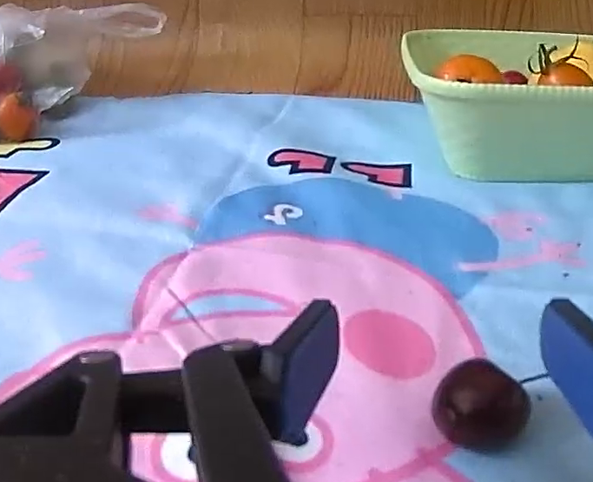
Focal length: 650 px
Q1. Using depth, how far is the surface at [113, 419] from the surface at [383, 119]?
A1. 34 centimeters

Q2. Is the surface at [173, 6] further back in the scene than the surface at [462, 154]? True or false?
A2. true

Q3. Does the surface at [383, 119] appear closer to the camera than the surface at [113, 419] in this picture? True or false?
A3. false

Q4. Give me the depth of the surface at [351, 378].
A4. 20 centimeters

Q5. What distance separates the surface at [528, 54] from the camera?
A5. 42 centimeters

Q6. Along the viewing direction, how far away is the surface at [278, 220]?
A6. 29 centimeters

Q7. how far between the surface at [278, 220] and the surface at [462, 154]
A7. 10 centimeters

